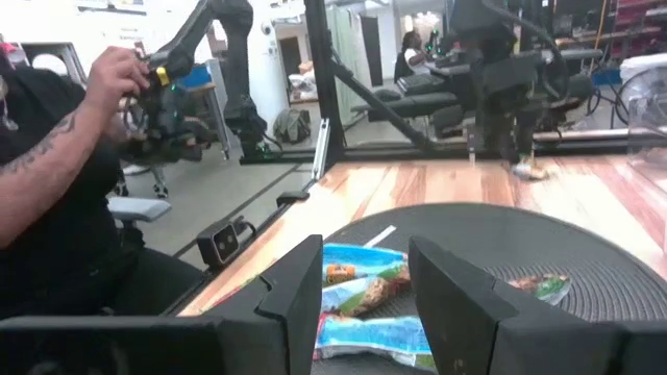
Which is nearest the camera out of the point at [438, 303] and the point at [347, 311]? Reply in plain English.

Closer: the point at [438, 303]

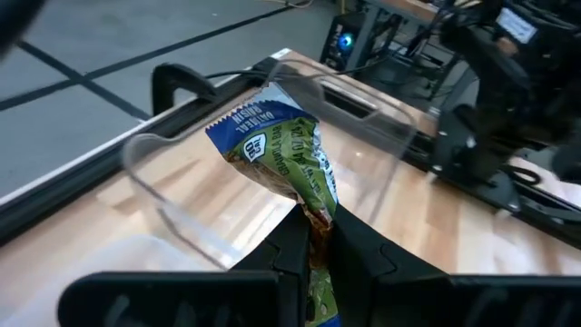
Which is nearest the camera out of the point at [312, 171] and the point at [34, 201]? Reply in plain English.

Closer: the point at [312, 171]

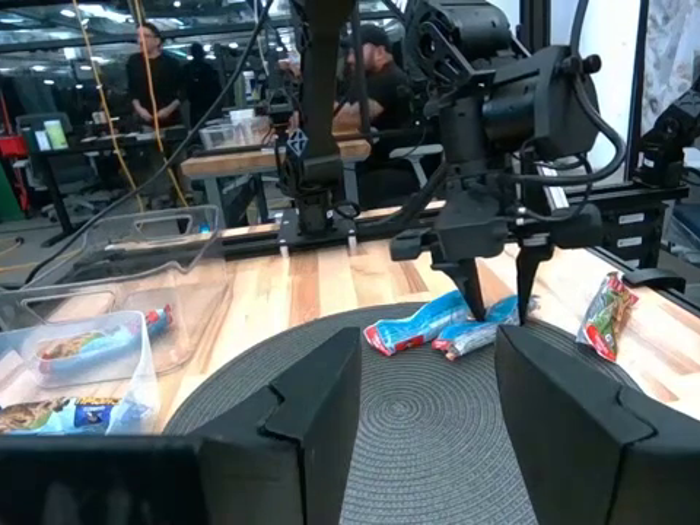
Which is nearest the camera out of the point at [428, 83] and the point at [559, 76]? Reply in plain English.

Closer: the point at [559, 76]

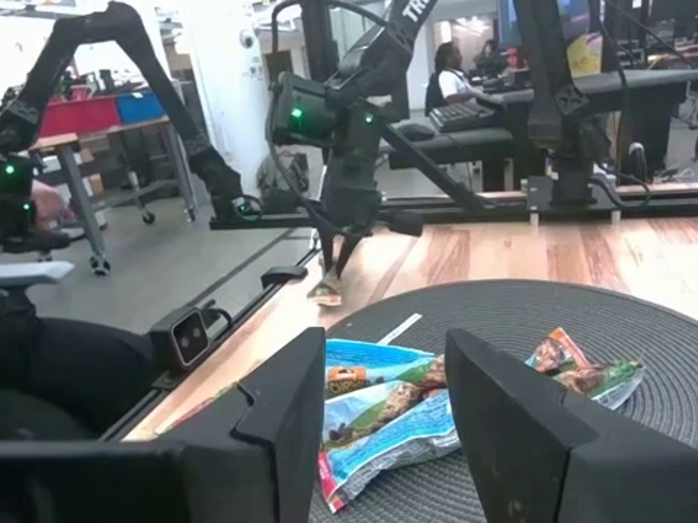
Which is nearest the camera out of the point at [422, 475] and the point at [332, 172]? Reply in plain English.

Closer: the point at [422, 475]

